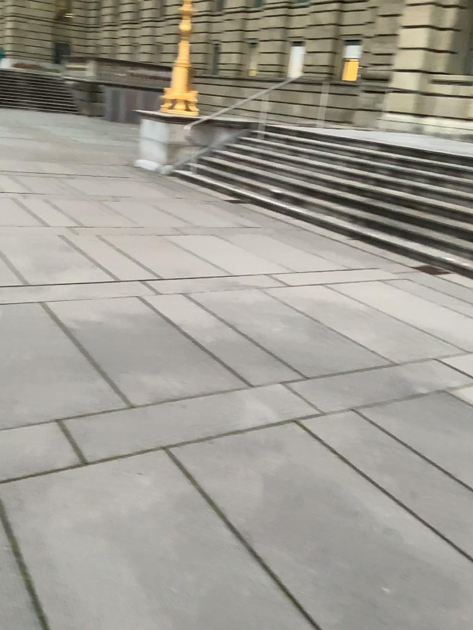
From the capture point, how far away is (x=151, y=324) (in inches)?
167

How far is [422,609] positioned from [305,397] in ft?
4.99

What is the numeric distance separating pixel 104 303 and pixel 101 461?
80.4 inches

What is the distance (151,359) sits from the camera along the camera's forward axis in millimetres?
3692

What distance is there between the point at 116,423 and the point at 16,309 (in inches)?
64.6

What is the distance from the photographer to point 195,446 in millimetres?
2822

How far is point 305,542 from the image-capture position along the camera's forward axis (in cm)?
228

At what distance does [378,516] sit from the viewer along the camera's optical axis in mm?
2479

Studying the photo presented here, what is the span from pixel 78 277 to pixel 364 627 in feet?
12.1

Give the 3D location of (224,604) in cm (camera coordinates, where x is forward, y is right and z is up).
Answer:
(196, -4, -91)

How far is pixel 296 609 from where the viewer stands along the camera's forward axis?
6.45 ft

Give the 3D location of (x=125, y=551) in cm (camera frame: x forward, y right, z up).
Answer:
(211, -38, -81)

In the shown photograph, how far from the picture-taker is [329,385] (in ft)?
11.9

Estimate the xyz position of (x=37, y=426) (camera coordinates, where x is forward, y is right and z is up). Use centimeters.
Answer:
(283, -91, -51)

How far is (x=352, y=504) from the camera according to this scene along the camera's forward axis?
8.31 ft

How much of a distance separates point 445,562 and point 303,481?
2.11ft

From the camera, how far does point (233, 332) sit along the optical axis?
4262 millimetres

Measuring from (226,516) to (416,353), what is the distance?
2370mm
